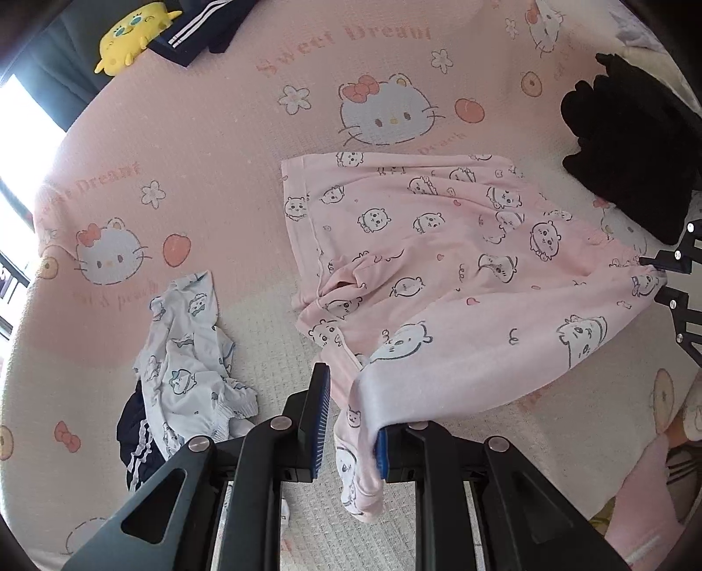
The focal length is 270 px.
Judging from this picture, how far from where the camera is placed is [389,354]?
0.10 meters

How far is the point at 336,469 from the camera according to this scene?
0.19 metres

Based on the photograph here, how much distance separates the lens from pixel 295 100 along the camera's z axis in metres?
0.33

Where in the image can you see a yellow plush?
(131, 34)

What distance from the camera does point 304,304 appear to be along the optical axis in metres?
0.28

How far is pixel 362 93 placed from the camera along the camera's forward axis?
1.134 ft

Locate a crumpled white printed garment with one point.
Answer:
[189,351]

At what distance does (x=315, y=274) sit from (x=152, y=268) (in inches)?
13.34

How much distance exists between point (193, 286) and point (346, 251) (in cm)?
23.7

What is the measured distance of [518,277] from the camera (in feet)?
0.70

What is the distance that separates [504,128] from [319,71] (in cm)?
33.1

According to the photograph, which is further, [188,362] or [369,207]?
[369,207]

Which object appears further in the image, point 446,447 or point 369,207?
point 369,207

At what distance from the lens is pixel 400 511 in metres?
0.15

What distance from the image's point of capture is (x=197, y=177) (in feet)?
1.18

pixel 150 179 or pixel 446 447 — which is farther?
pixel 150 179

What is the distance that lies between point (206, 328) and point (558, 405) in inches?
14.67

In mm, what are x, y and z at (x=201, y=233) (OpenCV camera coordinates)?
(-248, -106, 400)

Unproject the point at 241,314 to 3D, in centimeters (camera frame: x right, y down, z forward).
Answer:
(-12.8, 2.2, 30.6)
